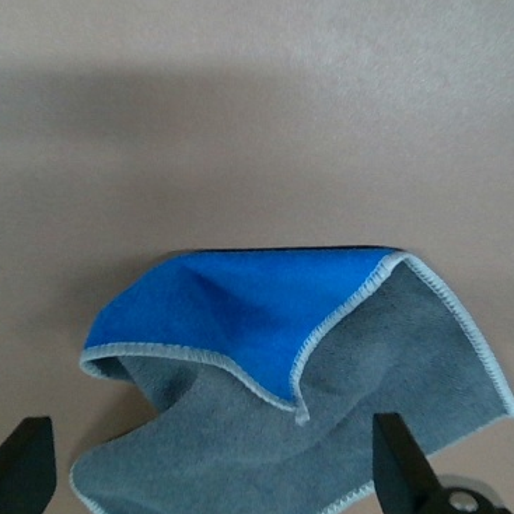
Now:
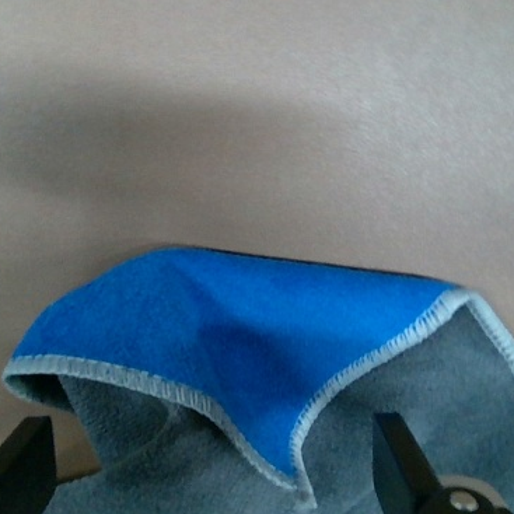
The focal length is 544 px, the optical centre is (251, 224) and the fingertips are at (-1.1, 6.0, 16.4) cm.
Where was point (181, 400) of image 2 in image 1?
[205, 360]
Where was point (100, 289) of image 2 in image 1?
[137, 292]
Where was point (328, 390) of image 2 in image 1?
[313, 338]
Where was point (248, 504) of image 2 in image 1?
[264, 425]
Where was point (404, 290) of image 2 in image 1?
[353, 260]
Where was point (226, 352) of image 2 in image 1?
[233, 322]
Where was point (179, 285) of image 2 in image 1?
[192, 280]
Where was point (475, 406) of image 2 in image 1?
[423, 335]
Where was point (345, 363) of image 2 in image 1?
[321, 317]
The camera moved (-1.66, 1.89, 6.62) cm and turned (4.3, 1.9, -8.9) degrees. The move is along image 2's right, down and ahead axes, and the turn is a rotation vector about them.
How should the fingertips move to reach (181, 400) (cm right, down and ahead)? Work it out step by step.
Match in image 1: (205, 360)
Lens distortion: small
Without the rotation = (205, 360) rotated by (-4.3, -1.9, 8.9) degrees = (161, 394)
Parallax in x = 161 − 181 = -20 px
Pixels from centre = 161 − 251 = -90 px
Depth = (focal length × move right − pixels from centre × move ahead) / parallax = (544 × (-1.66) − (-90) × 6.62) / (-20) = (-903.04 − (-595.8)) / (-20) = -307.24 / (-20) = 15.4 cm
Right of the camera = (x − centre x) × depth / focal length = (181 − 251) × 15.4 / 544 = -2.0 cm
Down from the camera = (y − centre y) × depth / focal length = (400 − 224) × 15.4 / 544 = 5.0 cm
From the fingertips = (right, down, depth) − fingertips = (-2.0, 5.0, 15.4) − (-1.1, 6.0, 16.4) = (-0.9, -1.0, -1.0) cm
Is that point where the fingertips would close? maybe
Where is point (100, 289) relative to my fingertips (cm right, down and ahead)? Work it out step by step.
Match in image 1: (137, 292)
Lens distortion: small
Without the rotation = (137, 292) rotated by (-4.3, -1.9, 8.9) degrees = (104, 314)
Parallax in y = 314 − 289 = 25 px
Pixels from centre = 314 − 224 = 90 px
Depth = (focal length × move down − pixels from centre × move ahead) / parallax = (544 × 1.89 − 90 × 6.62) / 25 = (1028.16 − 595.8) / 25 = 432.36 / 25 = 17.3 cm
Right of the camera = (x − centre x) × depth / focal length = (100 − 251) × 17.3 / 544 = -4.8 cm
Down from the camera = (y − centre y) × depth / focal length = (289 − 224) × 17.3 / 544 = 2.1 cm
From the fingertips = (right, down, depth) − fingertips = (-4.8, 2.1, 17.3) − (-1.1, 6.0, 16.4) = (-3.7, -3.9, 0.9) cm
Is that point where the fingertips would close? no
